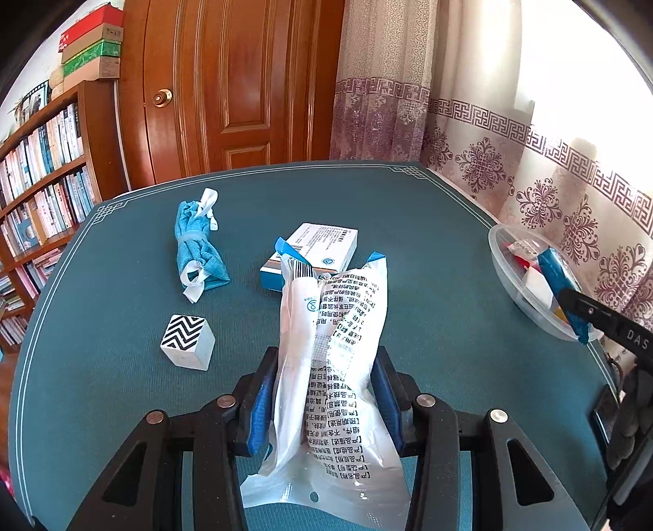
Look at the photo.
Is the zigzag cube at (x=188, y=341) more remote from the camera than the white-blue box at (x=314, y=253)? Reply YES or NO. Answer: NO
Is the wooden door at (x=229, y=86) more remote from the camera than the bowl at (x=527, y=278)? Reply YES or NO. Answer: YES
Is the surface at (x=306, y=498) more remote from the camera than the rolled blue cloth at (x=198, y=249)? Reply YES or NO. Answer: NO
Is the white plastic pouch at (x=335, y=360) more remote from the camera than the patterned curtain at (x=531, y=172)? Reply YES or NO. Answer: NO
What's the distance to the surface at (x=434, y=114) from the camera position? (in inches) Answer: It's 21.1 inches away.
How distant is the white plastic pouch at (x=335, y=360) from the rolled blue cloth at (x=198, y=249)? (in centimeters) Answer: roughly 18.1 centimeters
